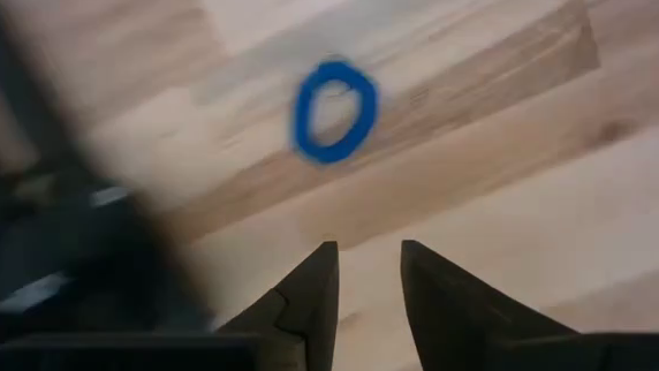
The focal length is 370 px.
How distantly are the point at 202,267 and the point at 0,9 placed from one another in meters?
0.19

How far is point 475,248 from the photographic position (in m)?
0.23

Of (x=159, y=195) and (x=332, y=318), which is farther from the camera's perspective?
(x=159, y=195)

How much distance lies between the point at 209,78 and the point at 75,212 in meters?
0.11

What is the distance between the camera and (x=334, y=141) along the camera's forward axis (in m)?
0.22

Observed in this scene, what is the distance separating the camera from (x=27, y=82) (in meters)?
0.22

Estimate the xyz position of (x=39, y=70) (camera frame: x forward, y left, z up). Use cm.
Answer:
(21.9, 16.9, 6.7)

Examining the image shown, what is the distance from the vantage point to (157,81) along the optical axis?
0.708 feet

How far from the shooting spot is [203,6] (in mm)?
203

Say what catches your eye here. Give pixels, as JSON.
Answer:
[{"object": "blue rubber-band ring", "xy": [335, 111]}]

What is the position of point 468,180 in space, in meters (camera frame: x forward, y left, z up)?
(0.217, -0.082, 0.003)

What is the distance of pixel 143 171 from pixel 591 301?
294 mm

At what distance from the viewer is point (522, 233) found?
22.3 centimetres

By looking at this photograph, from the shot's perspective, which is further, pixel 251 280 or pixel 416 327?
pixel 251 280

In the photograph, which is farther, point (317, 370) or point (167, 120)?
point (167, 120)

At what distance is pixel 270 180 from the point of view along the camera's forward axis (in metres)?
0.23

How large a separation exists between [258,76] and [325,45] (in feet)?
0.14

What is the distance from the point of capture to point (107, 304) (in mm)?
203
